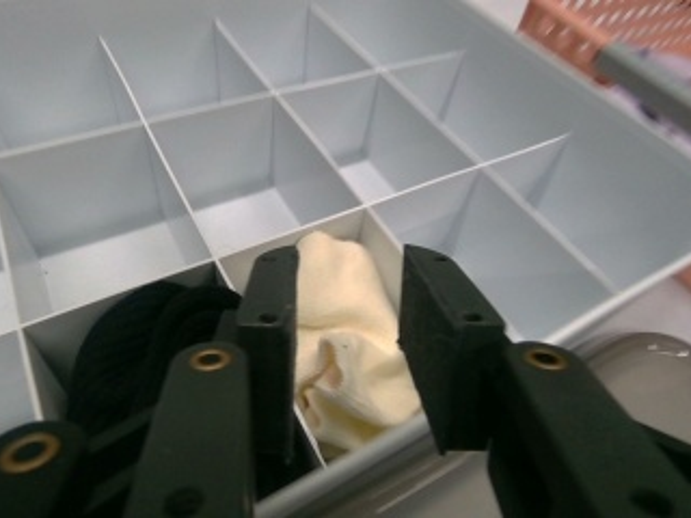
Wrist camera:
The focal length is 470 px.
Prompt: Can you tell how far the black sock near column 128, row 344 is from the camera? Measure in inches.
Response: That's 4.9 in.

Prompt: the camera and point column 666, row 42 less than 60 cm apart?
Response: Yep.

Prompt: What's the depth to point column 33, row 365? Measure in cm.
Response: It's about 12.4 cm away.

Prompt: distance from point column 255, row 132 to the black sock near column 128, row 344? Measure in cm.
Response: About 13.3 cm, straight-line.

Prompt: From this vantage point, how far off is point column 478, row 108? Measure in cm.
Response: 27.3 cm from the camera.

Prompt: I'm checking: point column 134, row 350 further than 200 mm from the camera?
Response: Nope.

